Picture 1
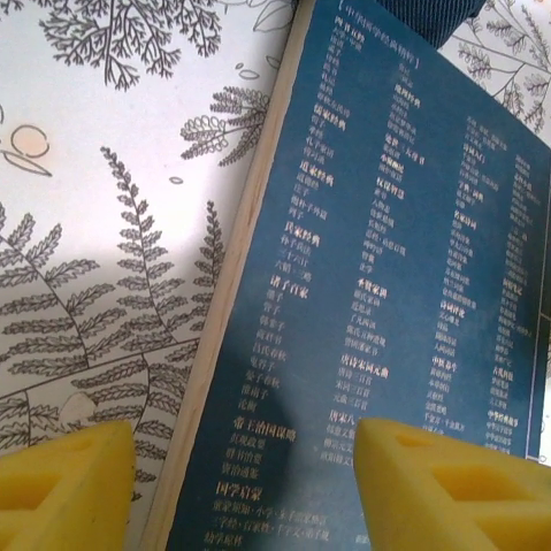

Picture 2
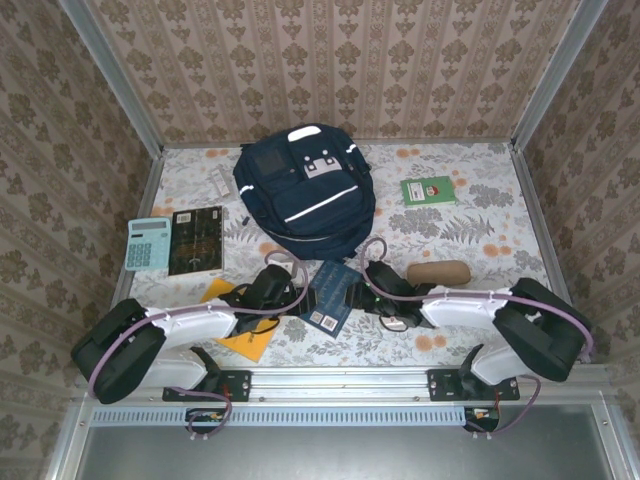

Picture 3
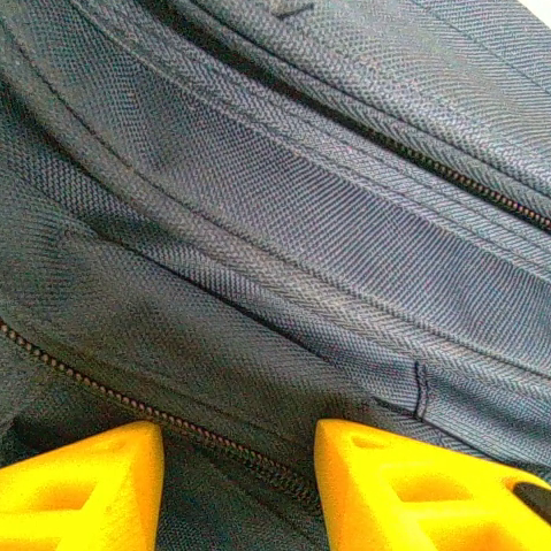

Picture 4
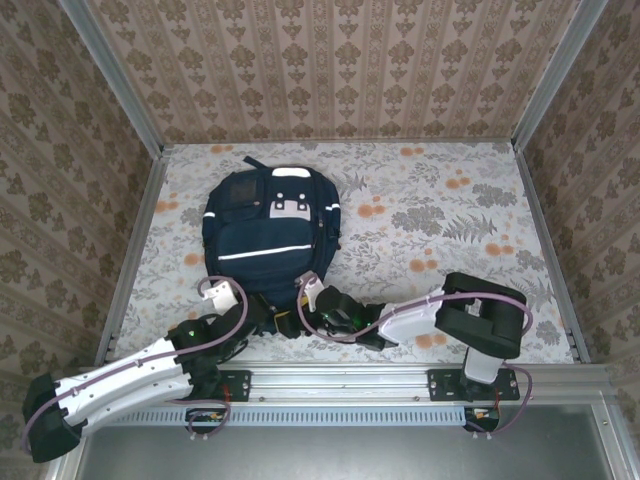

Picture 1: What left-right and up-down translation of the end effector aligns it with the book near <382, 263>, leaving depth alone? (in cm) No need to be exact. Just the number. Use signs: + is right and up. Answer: (4, 2)
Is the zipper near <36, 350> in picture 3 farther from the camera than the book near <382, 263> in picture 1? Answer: No
